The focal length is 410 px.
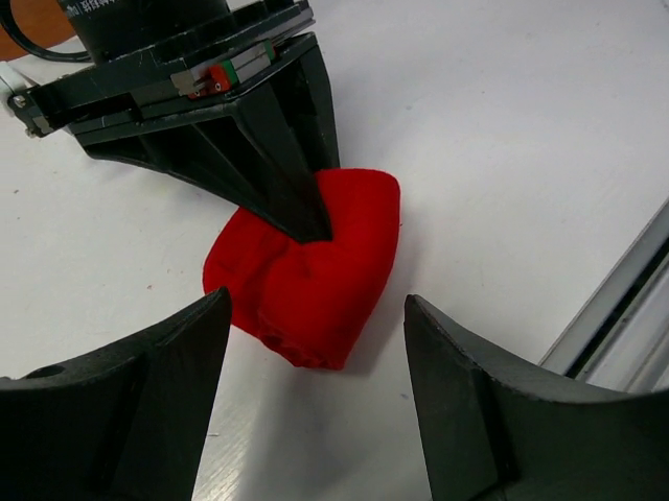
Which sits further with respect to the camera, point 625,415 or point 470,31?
point 470,31

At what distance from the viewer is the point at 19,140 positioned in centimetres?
28.0

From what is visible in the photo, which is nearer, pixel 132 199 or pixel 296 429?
pixel 296 429

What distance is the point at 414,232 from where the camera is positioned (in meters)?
0.206

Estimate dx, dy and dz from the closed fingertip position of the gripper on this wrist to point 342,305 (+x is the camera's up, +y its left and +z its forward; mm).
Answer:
(-2, -10, 9)

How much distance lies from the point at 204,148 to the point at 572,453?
6.44 inches

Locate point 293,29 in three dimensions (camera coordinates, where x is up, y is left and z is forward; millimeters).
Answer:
(88, 16, 160)

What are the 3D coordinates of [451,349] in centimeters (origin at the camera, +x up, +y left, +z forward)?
(-2.2, -2.7, 9.3)

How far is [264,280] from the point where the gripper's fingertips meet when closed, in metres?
0.037

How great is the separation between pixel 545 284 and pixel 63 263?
24.8 cm

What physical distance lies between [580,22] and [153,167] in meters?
0.283

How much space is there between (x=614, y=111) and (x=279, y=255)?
20.4 centimetres

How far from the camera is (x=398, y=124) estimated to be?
24.2cm

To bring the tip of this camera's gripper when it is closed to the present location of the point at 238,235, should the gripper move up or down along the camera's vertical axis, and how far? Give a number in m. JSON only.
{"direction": "up", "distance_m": 0.026}

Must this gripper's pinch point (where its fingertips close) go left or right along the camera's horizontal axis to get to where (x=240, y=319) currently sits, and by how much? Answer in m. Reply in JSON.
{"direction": "left", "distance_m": 0.035}

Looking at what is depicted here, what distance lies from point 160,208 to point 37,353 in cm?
9.5

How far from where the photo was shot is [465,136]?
0.232 metres

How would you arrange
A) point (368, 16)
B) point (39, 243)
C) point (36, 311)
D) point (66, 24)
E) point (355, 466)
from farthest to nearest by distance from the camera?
point (66, 24) > point (368, 16) > point (39, 243) > point (36, 311) > point (355, 466)

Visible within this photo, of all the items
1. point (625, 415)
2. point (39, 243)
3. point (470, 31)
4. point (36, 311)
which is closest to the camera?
point (625, 415)

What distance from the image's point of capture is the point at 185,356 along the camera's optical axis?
0.343 feet

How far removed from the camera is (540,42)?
0.263m

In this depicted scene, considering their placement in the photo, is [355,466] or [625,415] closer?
[625,415]

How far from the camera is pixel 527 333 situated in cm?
17.5

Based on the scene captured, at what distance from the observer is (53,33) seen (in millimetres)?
320

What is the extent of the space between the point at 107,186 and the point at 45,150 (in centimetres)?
6.6

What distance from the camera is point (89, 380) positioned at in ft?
0.223

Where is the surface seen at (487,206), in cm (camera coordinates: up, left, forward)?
(2.4, -7.9, 20.8)
